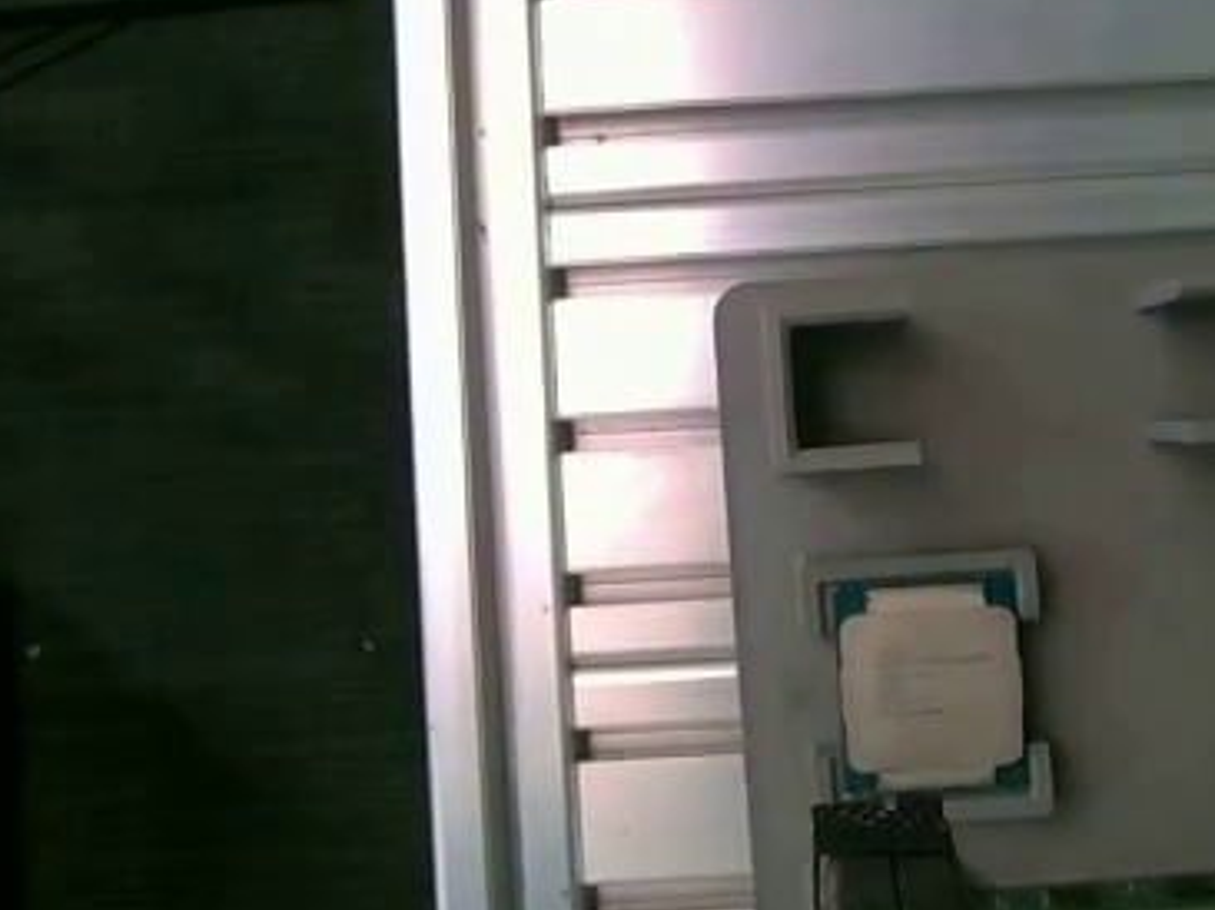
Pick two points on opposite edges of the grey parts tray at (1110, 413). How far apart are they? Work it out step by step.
True span ≈ 15.8 cm
Edges: (1166, 244), (1190, 868)
Span in pixels = √((1190 - 1166)² + (868 - 244)²) = 624 px
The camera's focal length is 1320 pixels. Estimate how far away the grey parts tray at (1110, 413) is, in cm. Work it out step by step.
Distance = focal length × true span / span in pixels = 1320 × 15.8 / 624 = 33.4 cm
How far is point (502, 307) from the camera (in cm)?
34.5
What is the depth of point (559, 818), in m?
0.339
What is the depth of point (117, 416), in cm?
118.5
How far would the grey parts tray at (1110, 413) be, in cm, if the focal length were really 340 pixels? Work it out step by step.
Distance = focal length × true span / span in pixels = 340 × 15.8 / 624 = 8.6 cm
